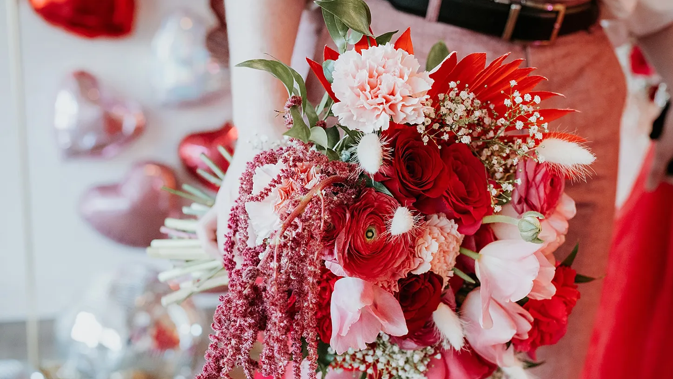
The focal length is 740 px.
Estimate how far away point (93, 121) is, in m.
1.55
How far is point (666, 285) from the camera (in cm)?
98.3
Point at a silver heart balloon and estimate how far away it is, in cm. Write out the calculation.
Location: (185, 62)
Edges: (173, 12), (193, 103)
Size in pixels = √((193 − 173)² + (103 − 12)²) = 93 px
Actual size ≈ 19.7 cm
Depth = focal length × actual size / size in pixels = 740 × 19.7 / 93 = 156.8 cm
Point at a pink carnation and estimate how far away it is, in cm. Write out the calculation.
Location: (379, 88)
Edges: (332, 89), (431, 87)
Size in pixels = √((431 − 332)² + (89 − 87)²) = 99 px
Actual size ≈ 7.7 cm
Depth = focal length × actual size / size in pixels = 740 × 7.7 / 99 = 57.6 cm
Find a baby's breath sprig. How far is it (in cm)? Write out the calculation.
Location: (489, 132)
Edges: (430, 101), (539, 160)
Size in pixels = √((539 − 430)² + (160 − 101)²) = 124 px
Actual size ≈ 10.5 cm
Depth = focal length × actual size / size in pixels = 740 × 10.5 / 124 = 62.7 cm
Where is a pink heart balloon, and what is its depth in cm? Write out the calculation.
Location: (132, 205)
Edges: (89, 224), (175, 186)
Size in pixels = √((175 − 89)² + (224 − 186)²) = 94 px
Actual size ≈ 19.8 cm
Depth = focal length × actual size / size in pixels = 740 × 19.8 / 94 = 155.9 cm
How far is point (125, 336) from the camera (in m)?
1.27
